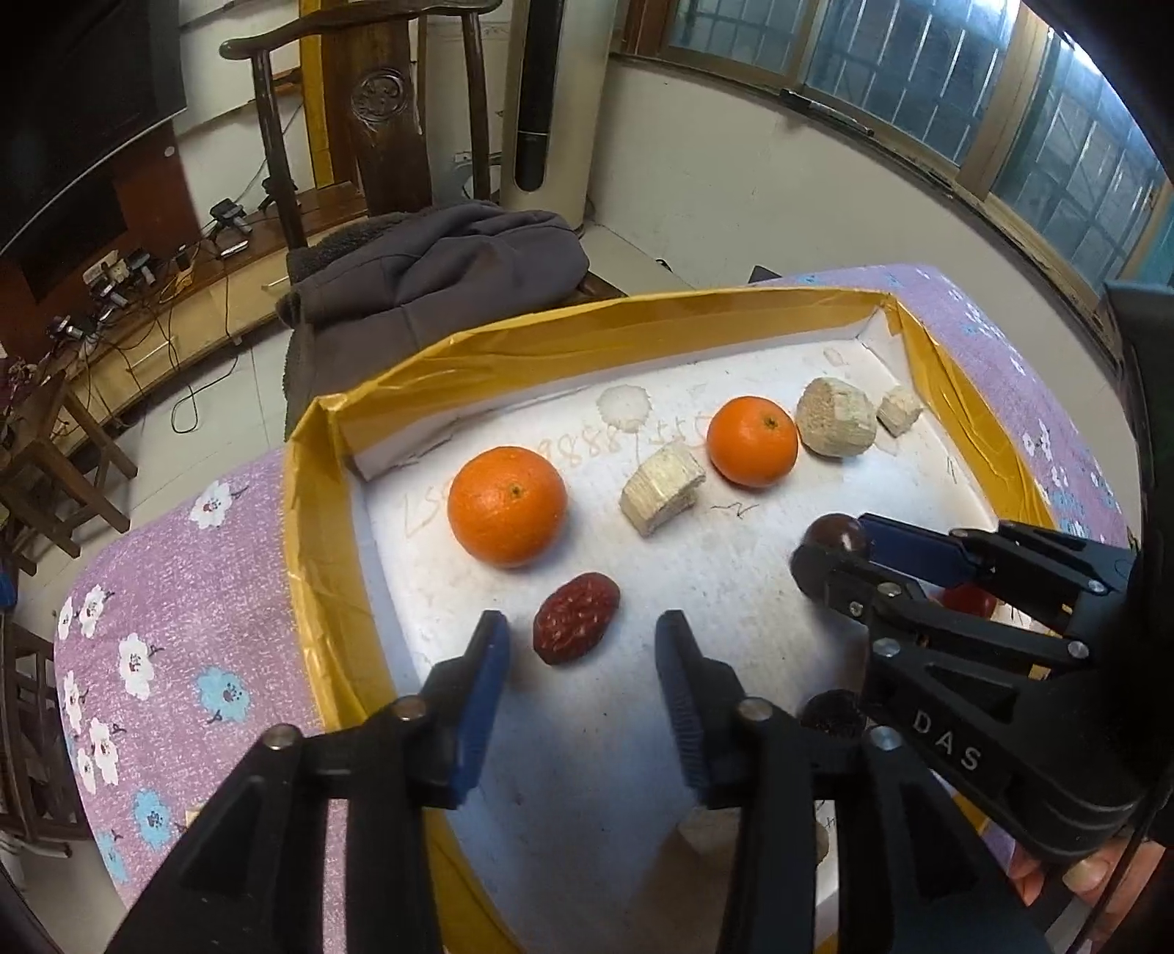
Input: If you widened the canvas to add room next to the dark brown round fruit at (835,530) on the side away from the wrinkled red date, which edge would you extend, left or right?
Output: Right.
Input: Suppose the dark brown round fruit at (835,530) gets bumped leftward in the photo. Does that move it toward the centre?
Output: Yes.
